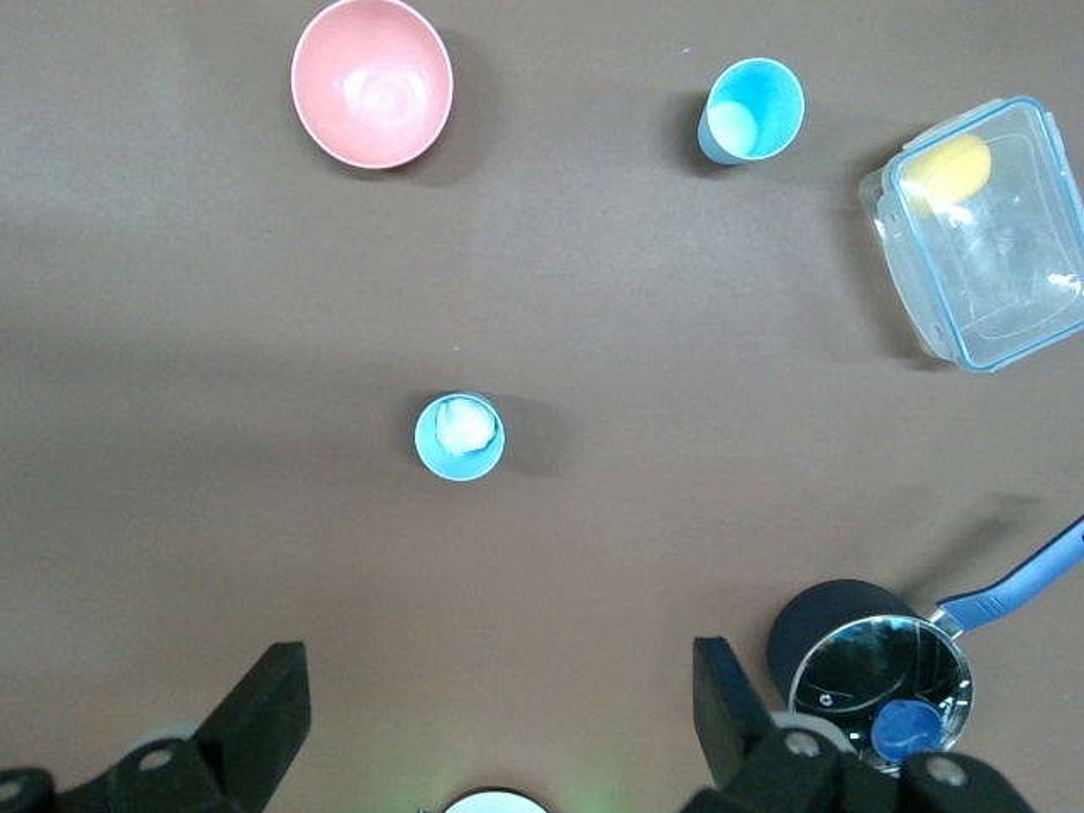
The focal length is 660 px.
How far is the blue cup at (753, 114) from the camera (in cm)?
58.4
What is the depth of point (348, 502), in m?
0.670
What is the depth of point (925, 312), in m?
0.575
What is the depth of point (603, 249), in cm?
61.9
